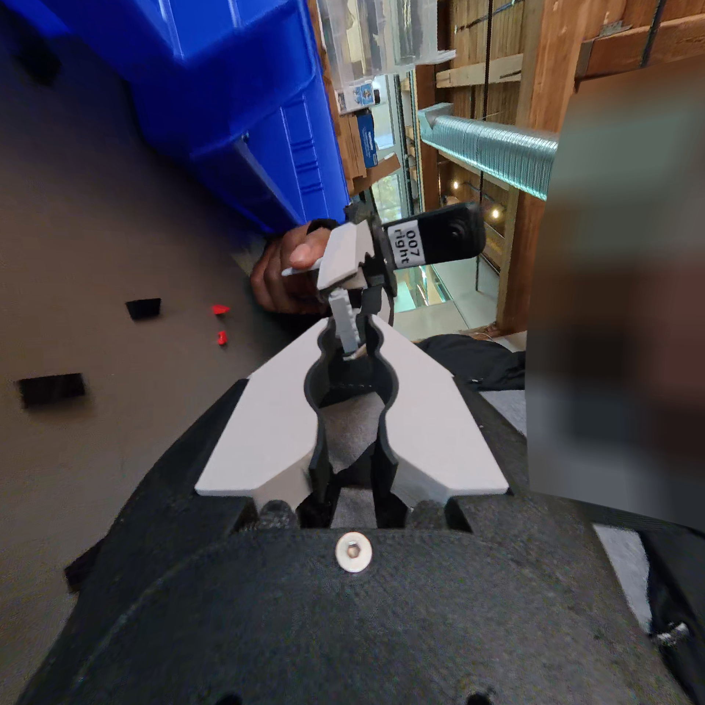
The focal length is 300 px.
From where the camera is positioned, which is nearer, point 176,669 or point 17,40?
point 176,669

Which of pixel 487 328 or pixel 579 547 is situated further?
pixel 487 328

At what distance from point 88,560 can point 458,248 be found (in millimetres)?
284

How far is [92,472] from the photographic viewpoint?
0.11m

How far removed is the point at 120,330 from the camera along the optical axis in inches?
5.07

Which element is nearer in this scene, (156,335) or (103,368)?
(103,368)

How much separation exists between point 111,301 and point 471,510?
0.15 meters

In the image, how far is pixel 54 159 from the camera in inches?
4.53

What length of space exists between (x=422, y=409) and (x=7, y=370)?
123 mm

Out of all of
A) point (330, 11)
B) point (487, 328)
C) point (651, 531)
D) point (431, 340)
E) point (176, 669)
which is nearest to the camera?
point (176, 669)

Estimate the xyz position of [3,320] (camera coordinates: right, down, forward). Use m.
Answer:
(-0.105, -0.010, 0.090)

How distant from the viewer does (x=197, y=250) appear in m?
0.20

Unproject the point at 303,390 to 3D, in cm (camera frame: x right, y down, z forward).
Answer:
(-1.5, 1.2, 9.0)

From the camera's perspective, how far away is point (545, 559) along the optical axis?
0.05m

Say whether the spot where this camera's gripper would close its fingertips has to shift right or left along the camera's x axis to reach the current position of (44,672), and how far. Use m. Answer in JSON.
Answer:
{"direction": "left", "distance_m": 0.043}

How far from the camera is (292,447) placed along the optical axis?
7.3 centimetres

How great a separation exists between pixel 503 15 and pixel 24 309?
6085 mm

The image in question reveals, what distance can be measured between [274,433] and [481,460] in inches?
2.02

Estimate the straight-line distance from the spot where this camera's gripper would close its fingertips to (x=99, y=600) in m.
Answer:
0.13

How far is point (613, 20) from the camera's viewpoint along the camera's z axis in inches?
99.46

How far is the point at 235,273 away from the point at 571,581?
0.27 metres

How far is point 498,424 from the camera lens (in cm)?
7.9

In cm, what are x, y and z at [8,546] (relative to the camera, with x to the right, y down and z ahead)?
(-9.4, 5.3, 8.1)

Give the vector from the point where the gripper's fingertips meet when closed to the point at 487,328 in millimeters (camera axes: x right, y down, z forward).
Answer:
(2094, -356, 4425)

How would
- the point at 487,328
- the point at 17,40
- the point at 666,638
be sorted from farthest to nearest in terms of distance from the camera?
the point at 487,328 > the point at 666,638 > the point at 17,40

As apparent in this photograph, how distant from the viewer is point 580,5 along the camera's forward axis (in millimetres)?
2454

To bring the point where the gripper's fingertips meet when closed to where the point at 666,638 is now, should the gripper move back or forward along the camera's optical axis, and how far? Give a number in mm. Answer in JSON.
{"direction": "forward", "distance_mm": 29}
